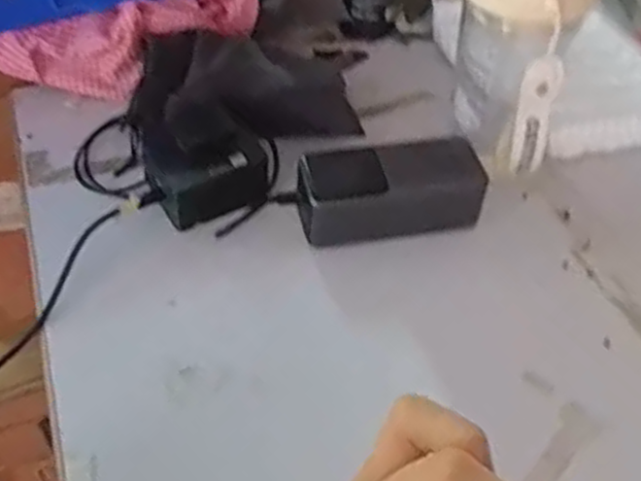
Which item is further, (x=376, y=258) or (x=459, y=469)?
(x=376, y=258)

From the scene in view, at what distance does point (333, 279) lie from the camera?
1.778 ft

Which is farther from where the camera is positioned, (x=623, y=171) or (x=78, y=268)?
(x=623, y=171)

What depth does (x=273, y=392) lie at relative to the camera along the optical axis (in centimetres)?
49.5

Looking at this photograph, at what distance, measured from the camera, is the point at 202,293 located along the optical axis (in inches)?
20.82

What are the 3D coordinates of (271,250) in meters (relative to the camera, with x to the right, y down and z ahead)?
(-0.035, 0.006, 0.552)

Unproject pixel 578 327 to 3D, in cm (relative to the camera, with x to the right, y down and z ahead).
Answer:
(16.9, 5.5, 53.1)

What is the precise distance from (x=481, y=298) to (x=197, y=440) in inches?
8.26

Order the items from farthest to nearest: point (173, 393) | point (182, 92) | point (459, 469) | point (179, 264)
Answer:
point (182, 92) → point (179, 264) → point (173, 393) → point (459, 469)

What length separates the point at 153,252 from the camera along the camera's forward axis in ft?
1.77

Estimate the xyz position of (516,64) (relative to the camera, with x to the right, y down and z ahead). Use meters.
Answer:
(0.138, -0.125, 0.542)

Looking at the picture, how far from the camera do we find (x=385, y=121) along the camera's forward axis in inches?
25.81

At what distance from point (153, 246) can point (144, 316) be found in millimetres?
55

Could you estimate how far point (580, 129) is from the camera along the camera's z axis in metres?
0.62

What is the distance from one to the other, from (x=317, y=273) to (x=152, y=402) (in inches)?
5.53

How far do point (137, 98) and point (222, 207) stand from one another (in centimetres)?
12.7

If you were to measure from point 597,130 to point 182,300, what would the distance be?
356mm

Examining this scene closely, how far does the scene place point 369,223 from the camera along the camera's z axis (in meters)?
0.55

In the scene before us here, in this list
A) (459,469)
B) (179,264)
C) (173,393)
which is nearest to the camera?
(459,469)

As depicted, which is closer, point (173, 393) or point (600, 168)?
point (173, 393)

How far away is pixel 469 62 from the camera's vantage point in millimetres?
553

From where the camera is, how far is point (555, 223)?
587mm

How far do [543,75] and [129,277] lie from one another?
1.022 ft
